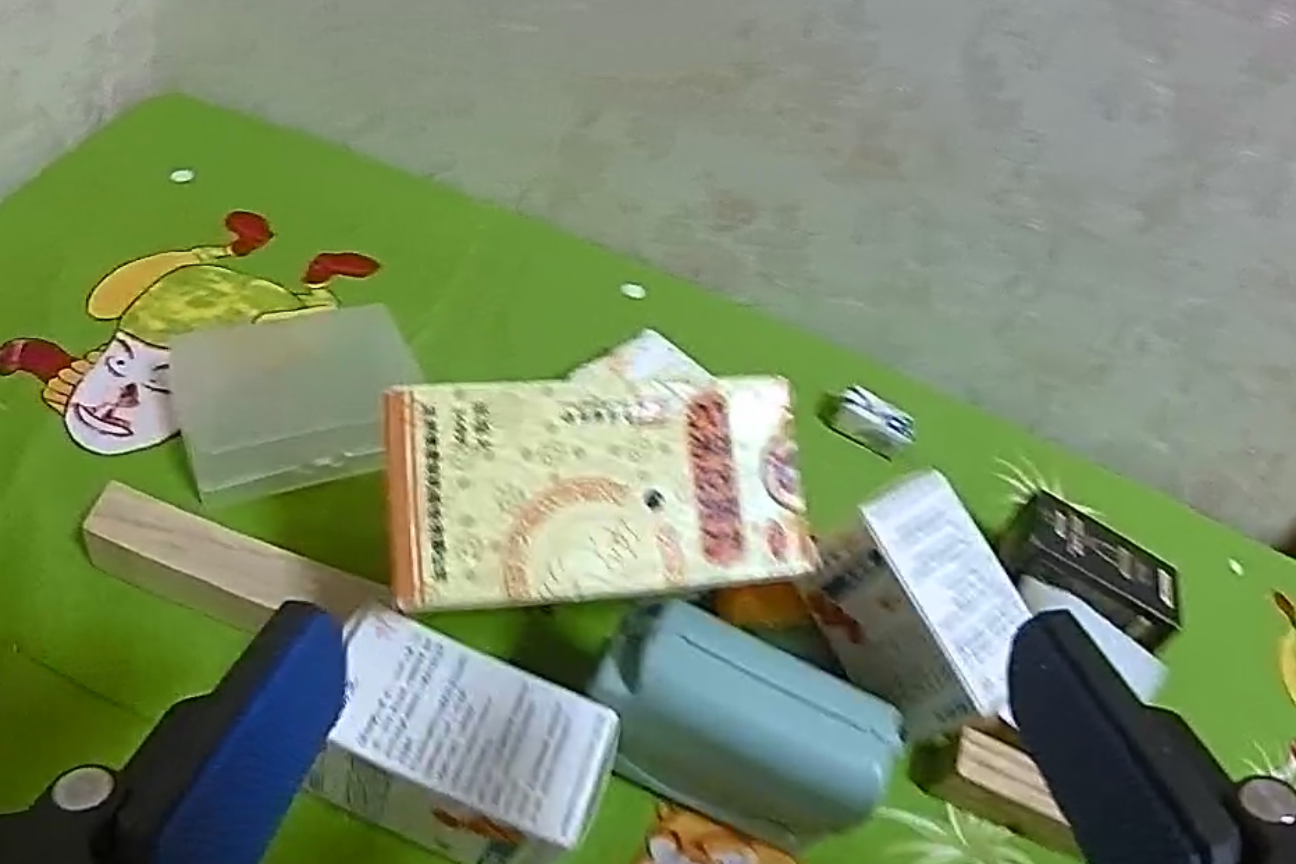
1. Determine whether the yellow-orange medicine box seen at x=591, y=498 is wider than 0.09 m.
Nope.
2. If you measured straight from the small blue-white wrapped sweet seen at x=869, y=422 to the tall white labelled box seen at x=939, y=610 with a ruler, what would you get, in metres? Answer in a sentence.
My estimate is 0.157 m.
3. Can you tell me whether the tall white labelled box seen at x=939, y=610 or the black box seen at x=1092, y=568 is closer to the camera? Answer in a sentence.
That would be the tall white labelled box.
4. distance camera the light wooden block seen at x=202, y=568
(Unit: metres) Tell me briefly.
Close to 0.196 m.
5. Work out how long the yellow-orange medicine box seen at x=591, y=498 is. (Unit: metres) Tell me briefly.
Around 0.097 m, longest side.
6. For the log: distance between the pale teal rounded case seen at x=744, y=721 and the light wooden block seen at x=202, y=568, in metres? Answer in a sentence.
My estimate is 0.145 m.
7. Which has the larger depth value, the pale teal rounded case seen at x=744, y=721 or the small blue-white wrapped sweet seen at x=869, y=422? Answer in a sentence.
The small blue-white wrapped sweet, it's more distant.
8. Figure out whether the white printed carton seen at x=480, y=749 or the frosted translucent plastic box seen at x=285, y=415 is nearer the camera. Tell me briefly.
Going with the white printed carton.
